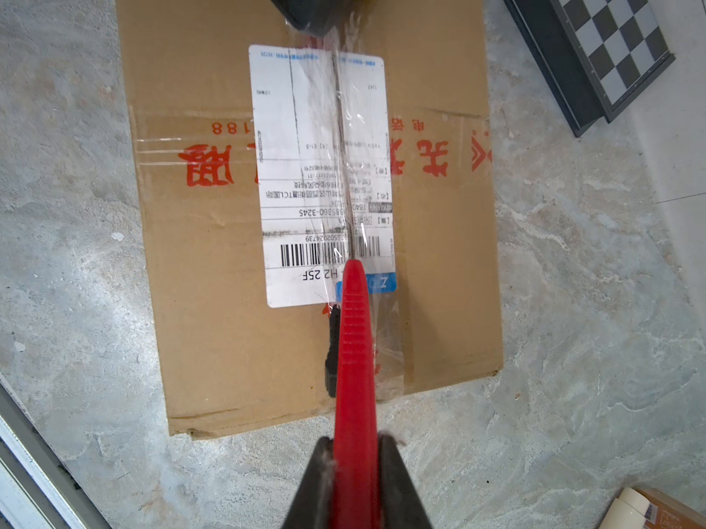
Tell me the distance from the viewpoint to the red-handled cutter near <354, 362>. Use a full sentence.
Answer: Measured from the camera, the red-handled cutter near <354, 362> is 85 mm away.
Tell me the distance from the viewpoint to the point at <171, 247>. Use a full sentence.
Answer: Measured from the camera, the point at <171, 247> is 142 mm away.
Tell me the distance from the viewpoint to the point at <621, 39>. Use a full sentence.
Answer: Measured from the camera, the point at <621, 39> is 349 mm away.
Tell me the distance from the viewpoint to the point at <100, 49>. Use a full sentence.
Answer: Measured from the camera, the point at <100, 49> is 256 mm away.
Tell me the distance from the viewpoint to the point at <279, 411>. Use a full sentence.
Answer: Measured from the camera, the point at <279, 411> is 151 mm away.
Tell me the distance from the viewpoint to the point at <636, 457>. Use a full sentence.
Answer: Measured from the camera, the point at <636, 457> is 398 mm away.
